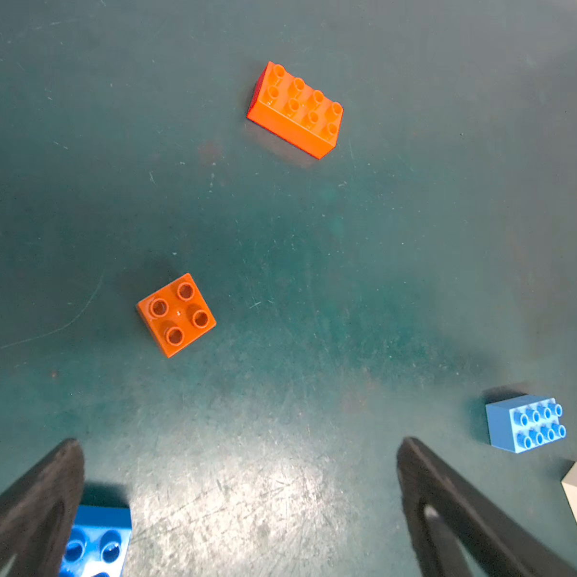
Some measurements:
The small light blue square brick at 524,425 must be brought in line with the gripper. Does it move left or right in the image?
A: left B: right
A
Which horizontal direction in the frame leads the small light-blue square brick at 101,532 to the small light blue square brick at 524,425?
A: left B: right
B
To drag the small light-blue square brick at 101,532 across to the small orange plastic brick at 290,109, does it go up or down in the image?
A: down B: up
B
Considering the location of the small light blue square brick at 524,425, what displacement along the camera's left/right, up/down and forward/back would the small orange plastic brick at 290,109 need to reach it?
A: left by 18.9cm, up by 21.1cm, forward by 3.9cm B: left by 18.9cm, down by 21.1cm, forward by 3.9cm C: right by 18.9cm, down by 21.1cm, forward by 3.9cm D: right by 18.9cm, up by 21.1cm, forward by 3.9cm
C
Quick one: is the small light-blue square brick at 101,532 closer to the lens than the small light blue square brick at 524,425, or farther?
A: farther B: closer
B
